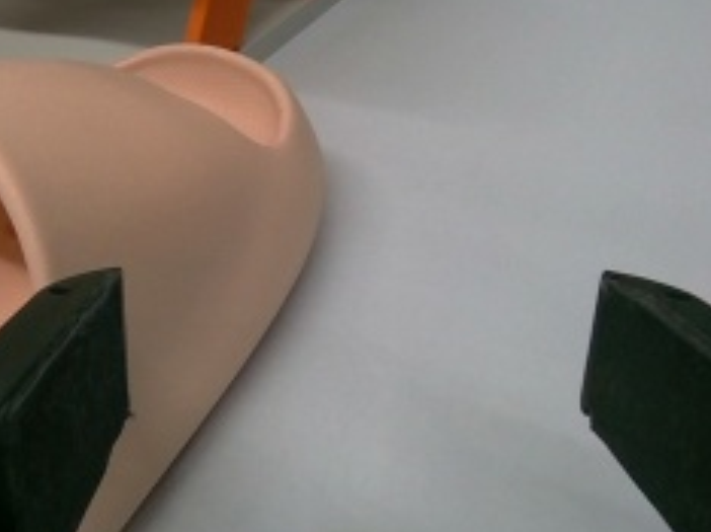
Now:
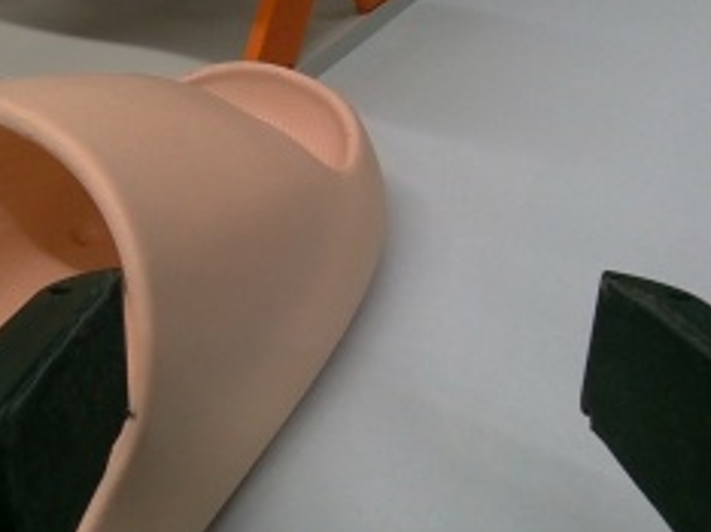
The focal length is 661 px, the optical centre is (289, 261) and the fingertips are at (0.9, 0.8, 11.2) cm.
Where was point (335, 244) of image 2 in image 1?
[265, 219]
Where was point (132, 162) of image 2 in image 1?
[37, 146]
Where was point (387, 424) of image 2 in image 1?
[330, 398]
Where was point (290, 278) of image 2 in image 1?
[215, 255]
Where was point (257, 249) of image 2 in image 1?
[176, 227]
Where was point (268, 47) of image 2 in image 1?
[208, 29]
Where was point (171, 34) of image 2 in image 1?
[120, 24]
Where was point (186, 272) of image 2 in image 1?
[94, 253]
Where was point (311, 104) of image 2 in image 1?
[244, 83]
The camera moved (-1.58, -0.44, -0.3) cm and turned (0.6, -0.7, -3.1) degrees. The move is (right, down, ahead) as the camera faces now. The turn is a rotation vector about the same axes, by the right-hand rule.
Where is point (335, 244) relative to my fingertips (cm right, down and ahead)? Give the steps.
Same point in image 1: (265, 219)
Lens distortion: small
Without the rotation = (265, 219) rotated by (-0.6, 0.7, 3.1) degrees = (275, 225)
Parallax in x = 275 - 335 = -60 px
Pixels from centre = 275 - 289 = -14 px
Depth = (focal length * move right - pixels from centre * move ahead) / parallax = (661 * (-1.58) - (-14) * (-0.3)) / (-60) = (-1044.38 - 4.2) / (-60) = -1048.58 / (-60) = 17.5 cm
Right of the camera = (x - centre x) * depth / focal length = (335 - 289) * 17.5 / 661 = 1.2 cm
Down from the camera = (y - centre y) * depth / focal length = (244 - 261) * 17.5 / 661 = -0.5 cm
From the fingertips = (right, down, depth) - fingertips = (1.2, -0.5, 17.5) - (0.9, 0.8, 11.2) = (0.3, -1.3, 6.3) cm
Between the fingers? no
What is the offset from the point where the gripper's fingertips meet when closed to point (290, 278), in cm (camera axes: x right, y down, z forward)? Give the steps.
Same point in image 1: (215, 255)
Lens distortion: small
Without the rotation = (215, 255) rotated by (-0.6, 0.7, 3.1) degrees = (223, 258)
Parallax in x = 223 - 290 = -67 px
Pixels from centre = 223 - 289 = -66 px
Depth = (focal length * move right - pixels from centre * move ahead) / parallax = (661 * (-1.58) - (-66) * (-0.3)) / (-67) = (-1044.38 - 19.8) / (-67) = -1064.18 / (-67) = 15.9 cm
Right of the camera = (x - centre x) * depth / focal length = (290 - 289) * 15.9 / 661 = 0.0 cm
Down from the camera = (y - centre y) * depth / focal length = (278 - 261) * 15.9 / 661 = 0.4 cm
From the fingertips = (right, down, depth) - fingertips = (0.0, 0.4, 15.9) - (0.9, 0.8, 11.2) = (-0.9, -0.4, 4.7) cm
Between the fingers? no
